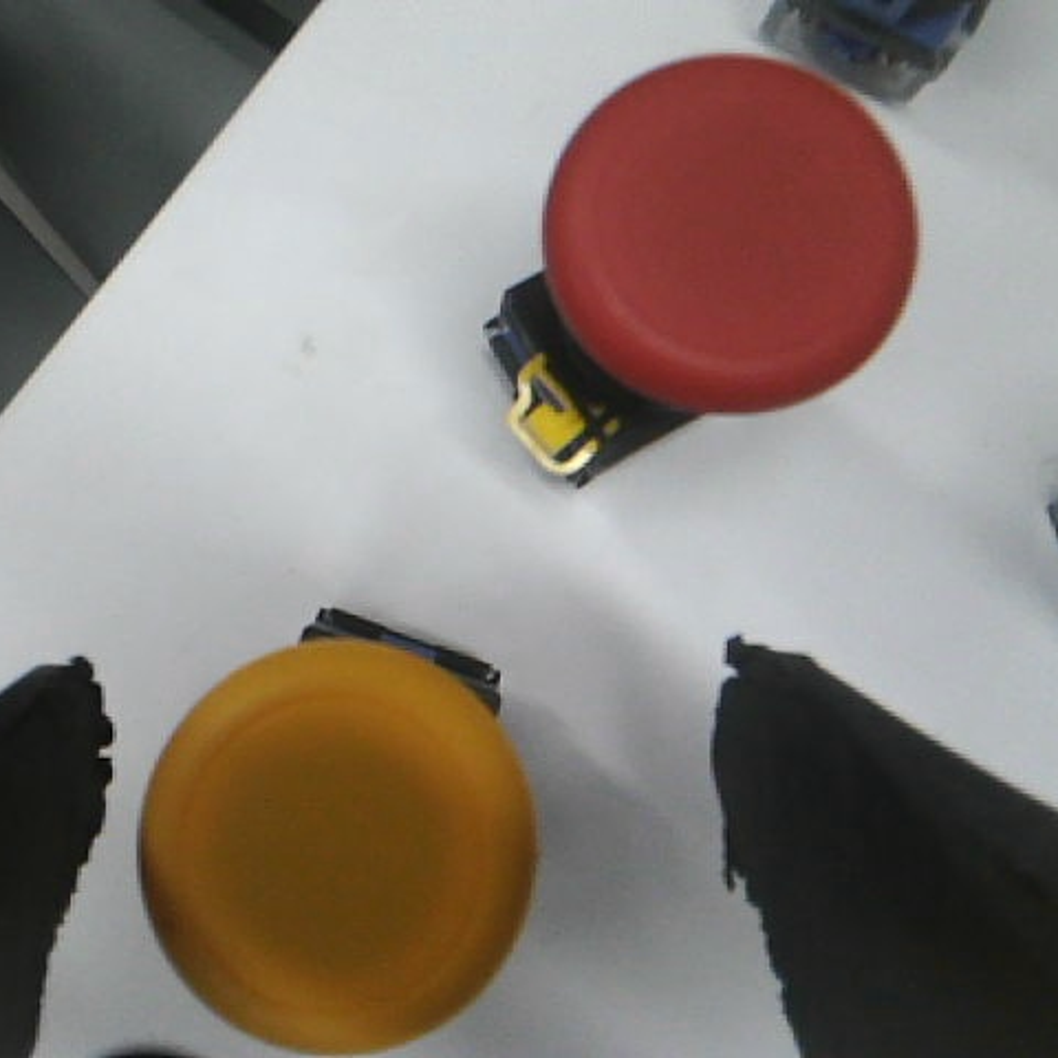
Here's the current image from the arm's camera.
The vertical direction in the picture that takes the red button at (730, 219) to the yellow button at (340, 832) is down.
To place the red button at (730, 219) at the yellow button at (340, 832), the robot would have to move it horizontally to the left in the image.
